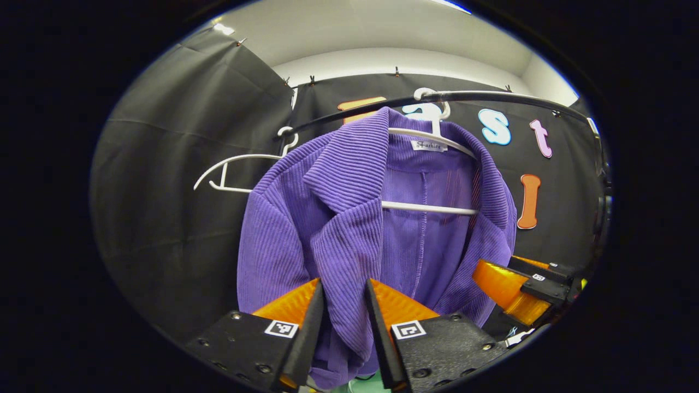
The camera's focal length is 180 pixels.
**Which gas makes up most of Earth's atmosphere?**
Nitrogen

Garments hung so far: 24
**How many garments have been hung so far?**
24 garments have been hung so far.

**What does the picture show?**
A fisheye view from a gripper shows a purple jacket on a white hanger, with black fabric and colourful letters behind it.

**Give an estimate of the distance between the purple jacket at <349, 218> and the spot at <329, 78>. I need it in centimeters. Roughly is fine. Spell it out.**
One hundred twenty centimetres.

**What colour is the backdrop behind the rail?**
Black

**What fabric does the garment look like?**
Corduroy

